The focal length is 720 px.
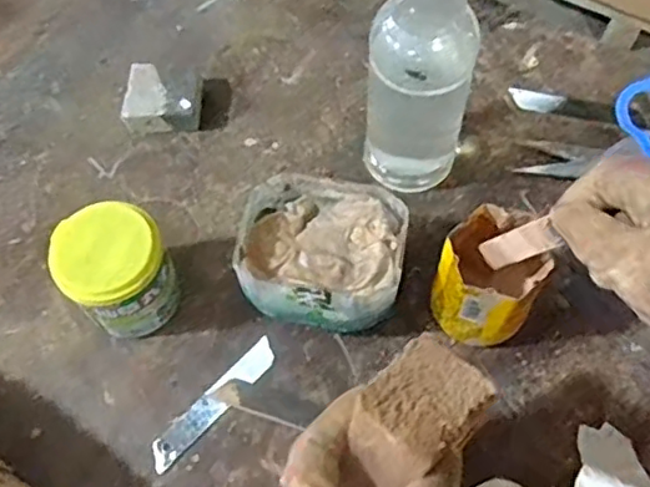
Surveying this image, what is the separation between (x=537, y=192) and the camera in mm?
522

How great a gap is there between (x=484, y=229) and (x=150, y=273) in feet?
0.664

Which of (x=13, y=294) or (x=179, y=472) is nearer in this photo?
(x=179, y=472)

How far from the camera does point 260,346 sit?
18.54 inches

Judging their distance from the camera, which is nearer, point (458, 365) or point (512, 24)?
point (458, 365)

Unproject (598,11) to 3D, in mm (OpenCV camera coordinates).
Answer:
(576, -489, 1526)

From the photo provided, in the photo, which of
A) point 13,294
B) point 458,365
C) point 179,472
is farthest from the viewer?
point 13,294

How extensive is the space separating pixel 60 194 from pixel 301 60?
213mm

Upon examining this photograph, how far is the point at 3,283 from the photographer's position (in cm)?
49.7

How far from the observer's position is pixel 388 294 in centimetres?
42.5

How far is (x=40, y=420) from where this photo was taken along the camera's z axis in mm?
450

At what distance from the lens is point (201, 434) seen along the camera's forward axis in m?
0.445

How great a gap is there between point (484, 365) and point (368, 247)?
11.0 centimetres

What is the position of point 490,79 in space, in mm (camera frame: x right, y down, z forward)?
(130, -129, 565)

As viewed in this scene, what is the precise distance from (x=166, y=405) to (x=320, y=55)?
0.298 m

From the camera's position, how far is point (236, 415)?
45.0 centimetres

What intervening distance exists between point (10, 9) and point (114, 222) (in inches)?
11.38

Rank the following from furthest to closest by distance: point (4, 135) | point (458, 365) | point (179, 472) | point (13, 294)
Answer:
point (4, 135) → point (13, 294) → point (179, 472) → point (458, 365)

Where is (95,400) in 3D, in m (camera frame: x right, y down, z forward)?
(-0.147, 0.100, 0.456)

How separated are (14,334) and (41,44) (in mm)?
253

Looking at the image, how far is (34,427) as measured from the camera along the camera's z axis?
1.472ft

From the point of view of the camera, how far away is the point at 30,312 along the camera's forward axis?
48.6cm

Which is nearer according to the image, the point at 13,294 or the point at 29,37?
the point at 13,294
